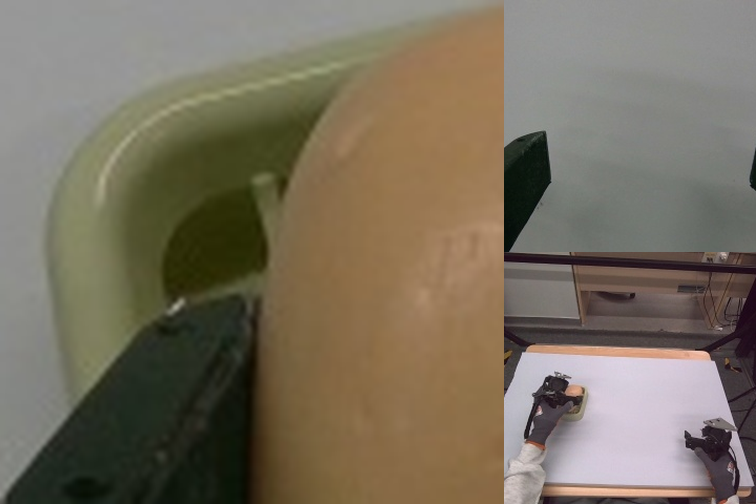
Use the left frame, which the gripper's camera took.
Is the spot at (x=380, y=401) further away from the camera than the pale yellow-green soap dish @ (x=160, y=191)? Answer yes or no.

no

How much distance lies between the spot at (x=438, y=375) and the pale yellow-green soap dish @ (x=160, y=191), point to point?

Just about 6.7 centimeters.

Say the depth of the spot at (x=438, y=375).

Approximately 7.6 centimeters.

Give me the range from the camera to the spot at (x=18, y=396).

I'd estimate 15.8 centimeters.

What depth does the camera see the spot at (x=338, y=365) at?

Its depth is about 8.0 centimeters.

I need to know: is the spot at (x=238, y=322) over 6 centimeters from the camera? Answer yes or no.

yes

